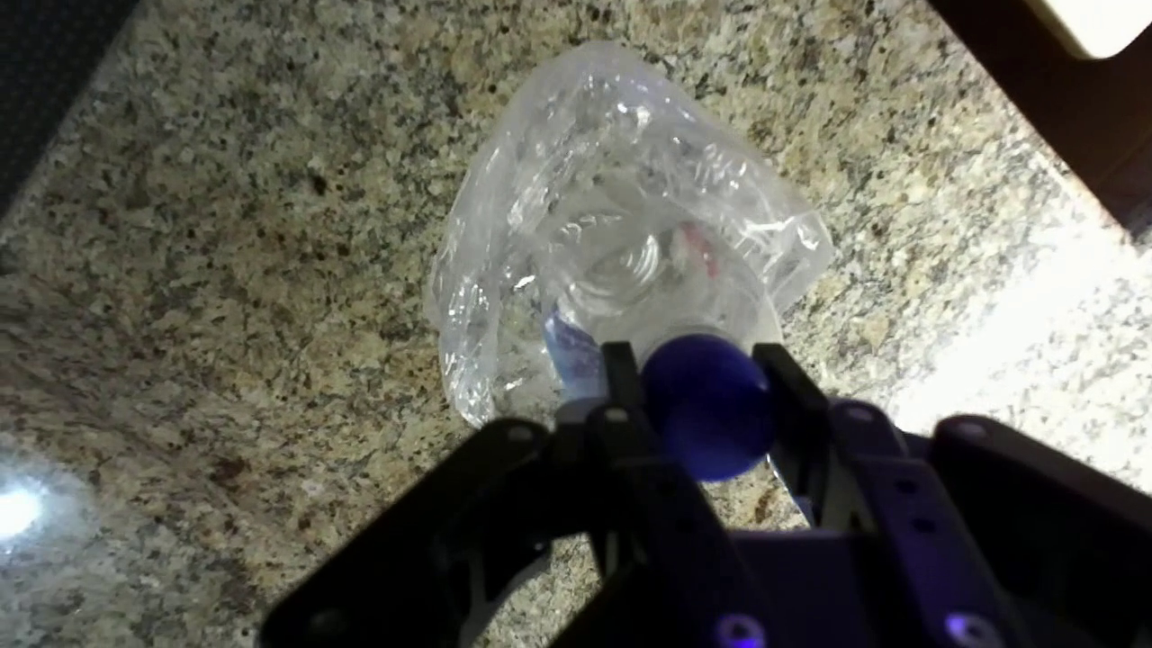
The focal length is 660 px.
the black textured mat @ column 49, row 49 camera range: 367 mm
